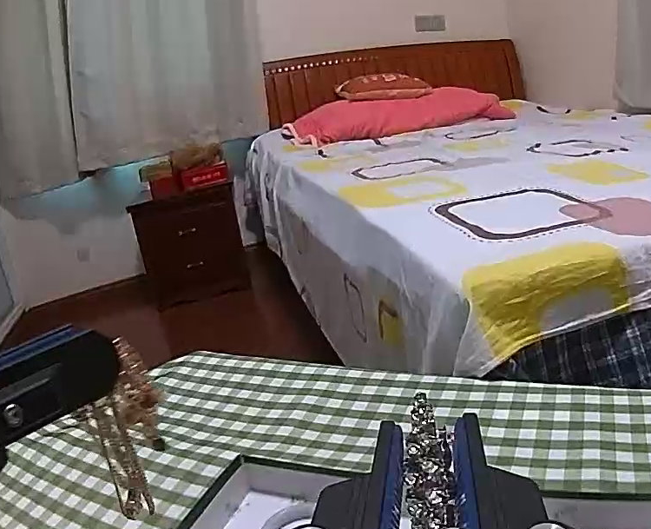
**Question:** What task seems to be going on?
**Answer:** Grippers seem to be handling shiny ornaments above an open box.

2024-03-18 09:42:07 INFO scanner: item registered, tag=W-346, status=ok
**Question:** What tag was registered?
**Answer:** The registered tag was W-346.

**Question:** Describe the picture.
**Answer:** A bedroom with a patterned bed and a dark wooden nightstand, seen past a green checked surface where grippers hold shiny ornaments.

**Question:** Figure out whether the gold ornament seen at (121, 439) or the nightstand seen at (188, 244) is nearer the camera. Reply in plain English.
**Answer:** The closer one is the gold ornament.

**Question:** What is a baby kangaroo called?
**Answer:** A joey

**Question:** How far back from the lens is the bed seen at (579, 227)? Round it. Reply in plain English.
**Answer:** 66 cm from the camera.

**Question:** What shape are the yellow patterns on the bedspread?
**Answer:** Rounded rectangles

